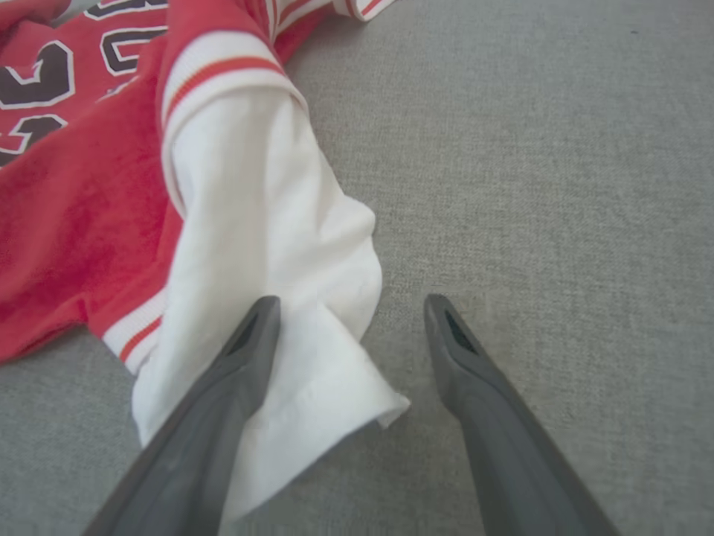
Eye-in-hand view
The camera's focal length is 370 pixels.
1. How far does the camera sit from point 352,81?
Its depth is about 158 millimeters.
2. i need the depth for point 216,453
About 65 millimeters from the camera.
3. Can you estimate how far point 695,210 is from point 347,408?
About 117 millimeters apart.
